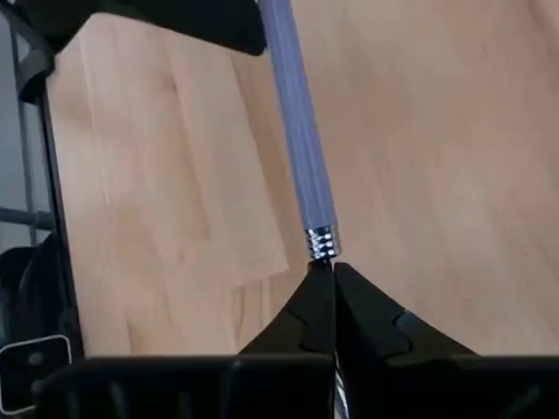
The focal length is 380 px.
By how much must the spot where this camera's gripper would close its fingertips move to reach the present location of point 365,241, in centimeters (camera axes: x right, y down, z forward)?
(2.2, -0.5, 6.0)

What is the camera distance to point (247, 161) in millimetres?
210

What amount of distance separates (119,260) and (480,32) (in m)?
0.254

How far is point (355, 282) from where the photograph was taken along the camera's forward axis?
0.089m

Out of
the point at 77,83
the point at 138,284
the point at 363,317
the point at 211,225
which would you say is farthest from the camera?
the point at 77,83

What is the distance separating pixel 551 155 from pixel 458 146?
0.032 meters

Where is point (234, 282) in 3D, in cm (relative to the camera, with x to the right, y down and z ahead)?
(-2.4, 4.0, 21.0)

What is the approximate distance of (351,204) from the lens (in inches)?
6.84

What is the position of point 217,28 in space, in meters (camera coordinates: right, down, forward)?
(-0.021, -0.060, 0.127)

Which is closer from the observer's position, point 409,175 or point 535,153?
point 535,153

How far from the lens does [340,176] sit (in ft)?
0.583

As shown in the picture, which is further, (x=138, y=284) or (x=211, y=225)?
(x=138, y=284)

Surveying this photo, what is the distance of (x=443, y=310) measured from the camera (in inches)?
5.83

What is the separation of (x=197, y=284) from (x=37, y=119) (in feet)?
0.816

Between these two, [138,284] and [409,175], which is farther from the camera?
[138,284]

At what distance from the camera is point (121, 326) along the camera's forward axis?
266mm

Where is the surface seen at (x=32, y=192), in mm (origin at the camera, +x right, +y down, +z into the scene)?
(-224, -15, 352)

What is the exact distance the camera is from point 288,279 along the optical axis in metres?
0.191

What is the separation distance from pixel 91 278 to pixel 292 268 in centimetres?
18.0

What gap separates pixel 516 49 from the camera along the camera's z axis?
138mm

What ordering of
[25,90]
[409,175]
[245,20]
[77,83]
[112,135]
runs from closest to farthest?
[245,20] < [409,175] < [112,135] < [77,83] < [25,90]

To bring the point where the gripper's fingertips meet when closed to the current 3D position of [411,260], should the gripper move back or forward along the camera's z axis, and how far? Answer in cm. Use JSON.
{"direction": "forward", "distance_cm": 4.8}

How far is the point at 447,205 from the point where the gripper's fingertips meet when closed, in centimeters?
6.9

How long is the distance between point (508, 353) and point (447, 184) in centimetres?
6.8

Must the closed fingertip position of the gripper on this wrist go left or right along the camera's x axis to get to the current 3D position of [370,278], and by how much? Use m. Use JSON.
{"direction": "right", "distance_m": 0.024}

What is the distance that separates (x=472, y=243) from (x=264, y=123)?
0.120 meters

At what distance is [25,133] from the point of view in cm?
36.8
